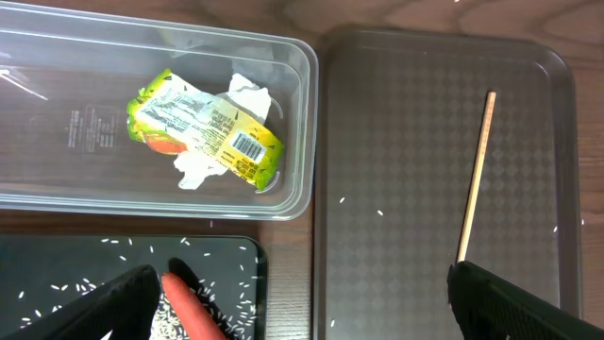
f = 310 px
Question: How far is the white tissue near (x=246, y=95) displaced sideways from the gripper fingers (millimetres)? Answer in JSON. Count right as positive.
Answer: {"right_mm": -53}

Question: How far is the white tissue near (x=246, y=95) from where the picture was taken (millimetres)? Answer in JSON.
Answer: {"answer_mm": 287}

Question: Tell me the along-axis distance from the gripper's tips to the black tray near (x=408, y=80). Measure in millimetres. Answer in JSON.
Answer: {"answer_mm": 277}

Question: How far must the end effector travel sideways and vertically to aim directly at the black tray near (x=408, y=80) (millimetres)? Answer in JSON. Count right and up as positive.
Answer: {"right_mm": 115, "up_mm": 12}

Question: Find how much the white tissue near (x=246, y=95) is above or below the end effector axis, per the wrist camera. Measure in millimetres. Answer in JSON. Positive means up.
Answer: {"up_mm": 9}

